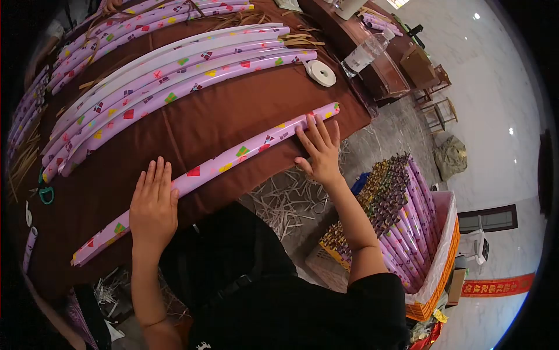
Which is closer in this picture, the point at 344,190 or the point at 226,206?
the point at 226,206

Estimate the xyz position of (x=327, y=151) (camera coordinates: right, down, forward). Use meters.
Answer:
(0.103, -0.052, 0.367)

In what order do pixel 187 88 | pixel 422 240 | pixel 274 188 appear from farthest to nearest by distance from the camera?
1. pixel 274 188
2. pixel 422 240
3. pixel 187 88

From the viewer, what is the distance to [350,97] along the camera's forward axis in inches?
18.31

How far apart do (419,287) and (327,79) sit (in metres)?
1.00

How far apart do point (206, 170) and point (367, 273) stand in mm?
319

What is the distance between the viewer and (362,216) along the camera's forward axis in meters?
0.37

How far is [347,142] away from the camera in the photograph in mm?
1451

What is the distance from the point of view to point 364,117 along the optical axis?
18.66 inches

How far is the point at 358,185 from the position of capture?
1390 mm

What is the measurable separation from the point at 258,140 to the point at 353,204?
254 millimetres

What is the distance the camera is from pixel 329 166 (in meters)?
0.38

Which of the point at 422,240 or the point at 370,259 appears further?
the point at 422,240

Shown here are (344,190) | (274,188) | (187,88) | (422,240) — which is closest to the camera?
(187,88)

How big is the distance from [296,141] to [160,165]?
0.906 ft

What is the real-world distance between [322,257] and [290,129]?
3.423 ft

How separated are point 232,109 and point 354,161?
137.5 centimetres

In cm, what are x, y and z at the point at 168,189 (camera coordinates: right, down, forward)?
(-16.9, 2.1, 23.5)

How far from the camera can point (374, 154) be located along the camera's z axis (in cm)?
157.7

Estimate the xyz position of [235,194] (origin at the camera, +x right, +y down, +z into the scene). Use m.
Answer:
(-0.079, 0.034, 0.315)

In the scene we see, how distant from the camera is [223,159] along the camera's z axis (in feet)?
0.94

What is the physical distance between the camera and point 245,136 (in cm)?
34.0
